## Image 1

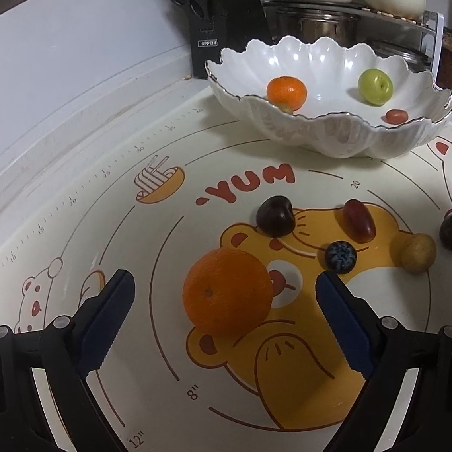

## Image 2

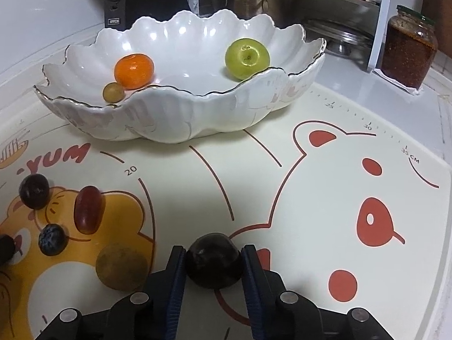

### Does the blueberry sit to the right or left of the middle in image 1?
Right

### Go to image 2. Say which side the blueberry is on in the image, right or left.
Left

